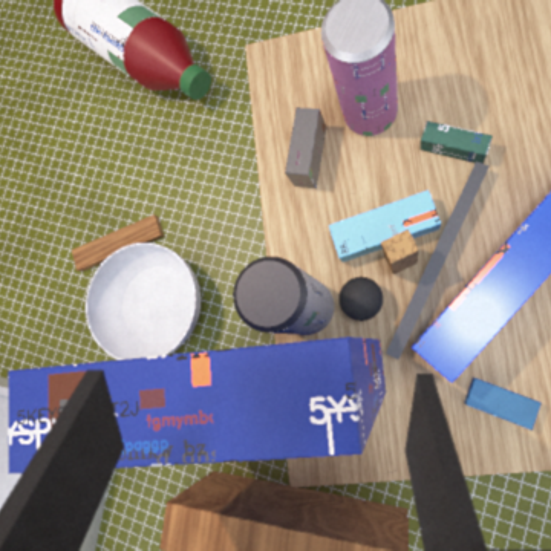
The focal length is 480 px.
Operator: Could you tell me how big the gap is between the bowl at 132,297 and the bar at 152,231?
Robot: 0.7 in.
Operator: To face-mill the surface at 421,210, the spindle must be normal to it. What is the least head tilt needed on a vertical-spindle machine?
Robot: 0 deg.
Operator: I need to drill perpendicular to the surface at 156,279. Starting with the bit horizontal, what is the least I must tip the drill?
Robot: 90 deg.
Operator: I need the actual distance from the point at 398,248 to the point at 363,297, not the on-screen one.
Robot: 2.2 in.
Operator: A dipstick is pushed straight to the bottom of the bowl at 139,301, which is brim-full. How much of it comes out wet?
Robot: 1.3 in.
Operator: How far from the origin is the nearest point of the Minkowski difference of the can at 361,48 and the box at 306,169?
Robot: 0.7 in.
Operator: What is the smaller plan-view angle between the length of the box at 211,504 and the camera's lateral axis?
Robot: 8 deg.
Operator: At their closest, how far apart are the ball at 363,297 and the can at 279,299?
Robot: 0.3 in.
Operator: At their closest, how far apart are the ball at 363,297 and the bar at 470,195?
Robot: 0.8 in.
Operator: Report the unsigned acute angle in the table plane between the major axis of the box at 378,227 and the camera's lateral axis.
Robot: 17 deg.
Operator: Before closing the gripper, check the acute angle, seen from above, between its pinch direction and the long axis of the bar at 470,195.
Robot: 65 deg.
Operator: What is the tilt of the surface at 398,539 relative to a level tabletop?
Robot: 90 deg.
